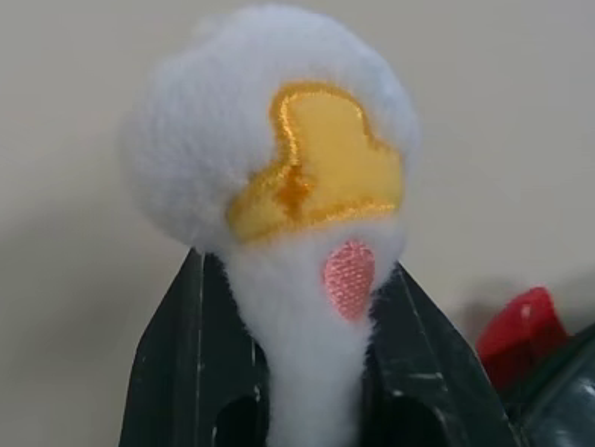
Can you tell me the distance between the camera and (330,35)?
0.250ft

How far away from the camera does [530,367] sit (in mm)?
158

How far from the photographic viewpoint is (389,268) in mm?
73

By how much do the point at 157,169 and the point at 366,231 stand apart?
1.02 inches

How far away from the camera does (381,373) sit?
0.064m

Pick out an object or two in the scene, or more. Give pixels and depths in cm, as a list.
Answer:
- white-yellow charm (275, 145): 6.7 cm

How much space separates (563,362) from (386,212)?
0.343ft

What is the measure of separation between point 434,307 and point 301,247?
0.065 ft

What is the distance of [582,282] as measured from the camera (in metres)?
0.175

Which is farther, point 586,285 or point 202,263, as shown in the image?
point 586,285

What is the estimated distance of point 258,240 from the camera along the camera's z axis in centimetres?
6.7

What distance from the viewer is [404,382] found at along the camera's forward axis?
0.063m

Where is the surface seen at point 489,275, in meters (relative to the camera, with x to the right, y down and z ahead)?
(0.053, 0.014, 0.173)

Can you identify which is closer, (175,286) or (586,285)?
(175,286)

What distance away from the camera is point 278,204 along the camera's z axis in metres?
0.067

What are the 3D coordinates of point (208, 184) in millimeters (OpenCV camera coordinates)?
(-10, -5, 69)
